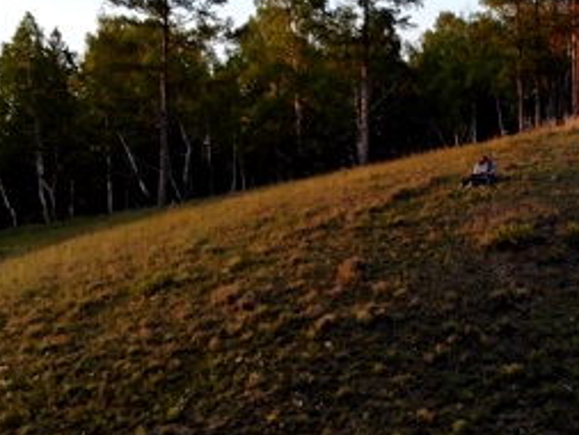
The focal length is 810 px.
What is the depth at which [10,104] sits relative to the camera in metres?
62.5

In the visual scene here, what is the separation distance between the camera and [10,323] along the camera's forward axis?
67.9 feet

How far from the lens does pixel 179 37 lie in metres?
44.9

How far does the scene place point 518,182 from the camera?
24.2 m

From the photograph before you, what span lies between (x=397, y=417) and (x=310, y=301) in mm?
4991

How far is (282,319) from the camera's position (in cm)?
1721

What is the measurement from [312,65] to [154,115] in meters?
11.3

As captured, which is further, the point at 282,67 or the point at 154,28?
the point at 282,67

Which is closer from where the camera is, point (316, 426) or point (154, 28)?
point (316, 426)

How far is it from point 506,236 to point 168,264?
30.4 feet

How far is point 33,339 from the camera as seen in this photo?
63.3 ft

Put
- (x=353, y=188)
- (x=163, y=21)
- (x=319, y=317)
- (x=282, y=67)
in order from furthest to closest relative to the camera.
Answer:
(x=282, y=67) → (x=163, y=21) → (x=353, y=188) → (x=319, y=317)

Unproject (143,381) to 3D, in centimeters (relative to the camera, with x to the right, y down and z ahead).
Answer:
(-257, 297, 1603)

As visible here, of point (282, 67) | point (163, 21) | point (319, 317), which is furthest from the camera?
point (282, 67)

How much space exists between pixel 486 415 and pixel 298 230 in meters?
11.3

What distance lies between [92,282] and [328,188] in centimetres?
1001

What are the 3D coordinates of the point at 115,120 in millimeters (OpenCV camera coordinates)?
(-11885, -6958, 60712)

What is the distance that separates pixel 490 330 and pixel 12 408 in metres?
8.77

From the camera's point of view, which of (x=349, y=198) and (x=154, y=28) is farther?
(x=154, y=28)

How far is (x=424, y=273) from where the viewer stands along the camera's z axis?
18.3 meters

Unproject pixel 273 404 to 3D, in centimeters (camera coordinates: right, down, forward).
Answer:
(-21, 314, 1435)

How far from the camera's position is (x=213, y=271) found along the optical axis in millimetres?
21413

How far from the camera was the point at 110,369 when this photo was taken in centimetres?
1675
